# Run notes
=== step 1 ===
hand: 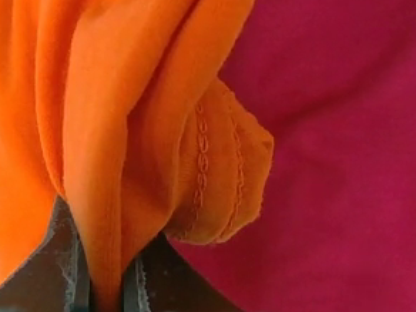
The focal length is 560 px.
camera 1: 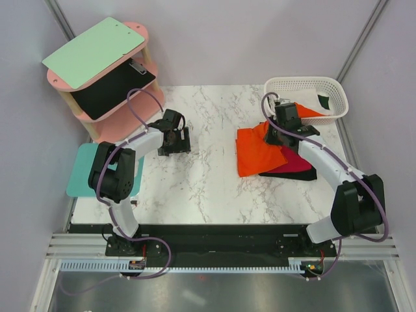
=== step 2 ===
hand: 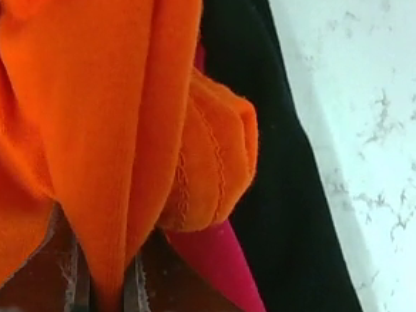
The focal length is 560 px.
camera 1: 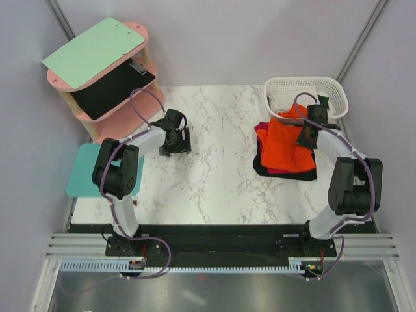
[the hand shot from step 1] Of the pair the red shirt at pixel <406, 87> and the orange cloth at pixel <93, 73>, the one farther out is the red shirt.
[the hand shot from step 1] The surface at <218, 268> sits 245 mm from the camera.
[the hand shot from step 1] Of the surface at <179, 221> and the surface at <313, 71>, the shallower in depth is the surface at <179, 221>.
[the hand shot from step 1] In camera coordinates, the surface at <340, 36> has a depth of 231 mm.
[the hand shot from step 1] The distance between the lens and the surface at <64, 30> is 118 mm.
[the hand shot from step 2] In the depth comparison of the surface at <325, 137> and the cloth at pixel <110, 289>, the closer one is the cloth at pixel <110, 289>.
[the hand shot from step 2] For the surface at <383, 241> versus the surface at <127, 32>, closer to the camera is the surface at <127, 32>.
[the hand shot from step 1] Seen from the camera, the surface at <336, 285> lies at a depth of 248 mm.
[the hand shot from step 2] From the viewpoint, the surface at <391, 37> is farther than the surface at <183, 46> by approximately 99 mm.
